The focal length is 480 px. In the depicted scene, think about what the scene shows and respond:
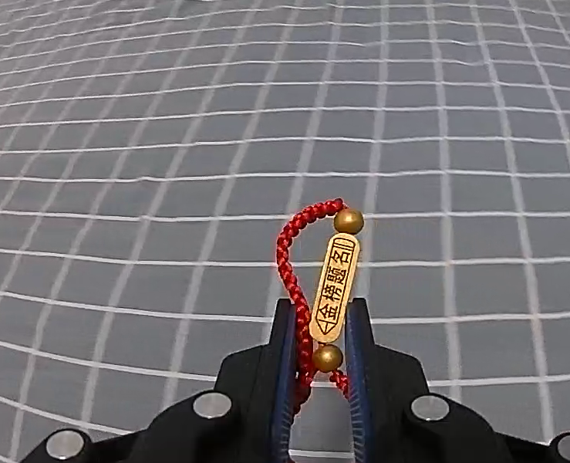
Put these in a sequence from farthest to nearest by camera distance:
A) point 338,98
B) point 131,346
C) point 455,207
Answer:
point 338,98 > point 455,207 > point 131,346

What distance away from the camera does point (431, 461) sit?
69 mm

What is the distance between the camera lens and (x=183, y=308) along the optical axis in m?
0.28

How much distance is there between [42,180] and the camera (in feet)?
1.20

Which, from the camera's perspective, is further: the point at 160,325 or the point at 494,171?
the point at 494,171

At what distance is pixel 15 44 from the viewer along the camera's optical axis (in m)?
0.55

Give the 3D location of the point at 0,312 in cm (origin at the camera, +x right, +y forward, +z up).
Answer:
(-19.9, 28.7, -5.9)

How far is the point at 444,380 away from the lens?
227 millimetres

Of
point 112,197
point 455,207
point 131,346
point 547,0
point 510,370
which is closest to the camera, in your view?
point 510,370

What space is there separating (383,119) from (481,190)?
10.0 cm

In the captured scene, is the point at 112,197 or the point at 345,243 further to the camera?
the point at 112,197

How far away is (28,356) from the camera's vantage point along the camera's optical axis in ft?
0.87

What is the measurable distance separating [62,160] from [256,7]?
27.7 centimetres

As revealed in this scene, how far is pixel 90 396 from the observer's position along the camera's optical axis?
0.25 metres

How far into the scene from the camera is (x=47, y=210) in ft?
1.12

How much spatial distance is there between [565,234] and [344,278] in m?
0.22

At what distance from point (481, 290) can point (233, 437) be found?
0.21 meters

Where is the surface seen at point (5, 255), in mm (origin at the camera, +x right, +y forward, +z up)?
(-214, 319, -22)

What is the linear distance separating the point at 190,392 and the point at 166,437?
0.18 meters

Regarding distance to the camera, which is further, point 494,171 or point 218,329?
point 494,171

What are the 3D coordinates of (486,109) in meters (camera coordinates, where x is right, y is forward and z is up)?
(0.160, 0.346, 0.097)

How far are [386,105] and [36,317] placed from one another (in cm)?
30.4

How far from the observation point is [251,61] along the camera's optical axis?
0.43 meters
